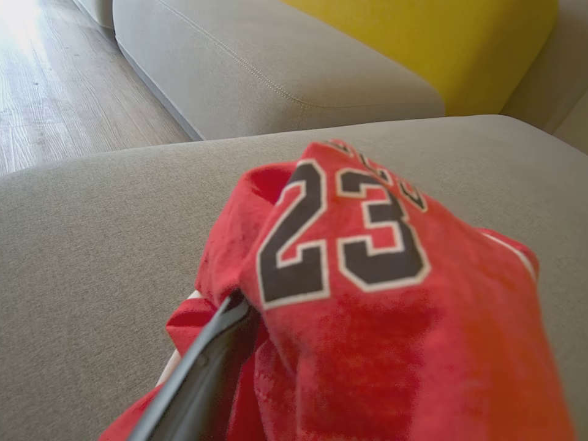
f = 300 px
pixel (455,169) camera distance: 13.9 in
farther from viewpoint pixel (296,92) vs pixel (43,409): pixel (296,92)
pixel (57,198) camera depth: 9.2 in
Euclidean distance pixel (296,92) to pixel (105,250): 16.3 in
